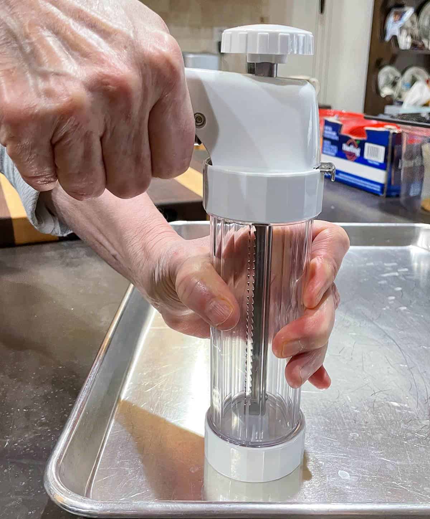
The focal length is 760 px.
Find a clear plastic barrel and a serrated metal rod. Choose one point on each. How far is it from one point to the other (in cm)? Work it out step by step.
Clear plastic barrel: at (250, 342), depth ≈ 48.3 cm
Serrated metal rod: at (260, 318), depth ≈ 47.4 cm
Gap across the image ≈ 1.7 cm
Depth gap = 48.3 - 47.4 = 0.9 cm
Distance = sqrt(gap across the image^2 + depth gap^2) = sqrt(1.7^2 + 0.9^2) = 1.9 cm
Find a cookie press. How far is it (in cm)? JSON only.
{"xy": [257, 243], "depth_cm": 45.5}
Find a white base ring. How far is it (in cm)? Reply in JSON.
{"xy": [255, 456], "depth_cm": 47.9}
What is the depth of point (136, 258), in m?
0.633
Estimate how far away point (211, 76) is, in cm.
42.4
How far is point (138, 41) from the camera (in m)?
0.389
